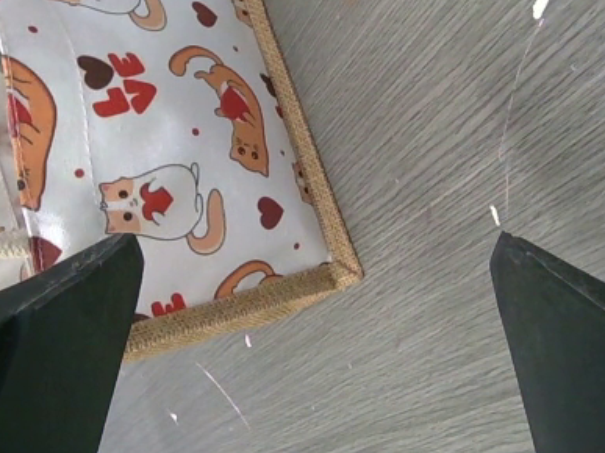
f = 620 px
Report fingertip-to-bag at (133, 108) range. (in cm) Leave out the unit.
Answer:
15.2
